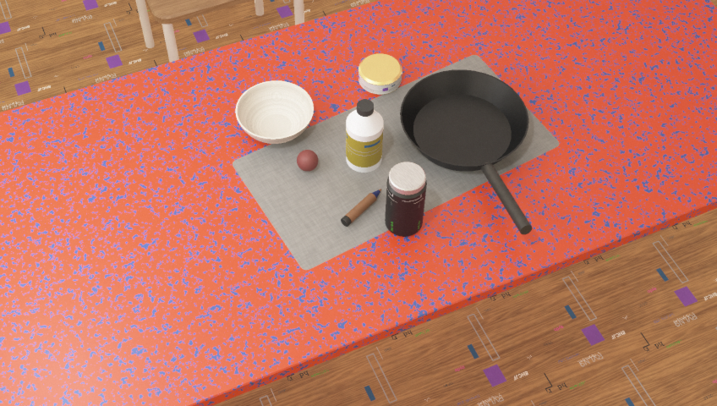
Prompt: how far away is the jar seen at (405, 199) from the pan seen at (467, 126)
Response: The vector from the pan seen at (467, 126) to the jar seen at (405, 199) has a length of 0.31 m.

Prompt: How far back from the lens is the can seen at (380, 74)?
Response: The camera is separated from the can seen at (380, 74) by 1.91 m.

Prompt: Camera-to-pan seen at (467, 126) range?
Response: Seen from the camera, the pan seen at (467, 126) lies at a depth of 1.87 m.

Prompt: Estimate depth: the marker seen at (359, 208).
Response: The marker seen at (359, 208) appears at a camera distance of 1.74 m.

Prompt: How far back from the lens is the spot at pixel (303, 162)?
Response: The camera depth at the spot at pixel (303, 162) is 1.78 m.

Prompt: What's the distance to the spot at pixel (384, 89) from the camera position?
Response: From the viewpoint of this photo, the spot at pixel (384, 89) is 1.90 m away.

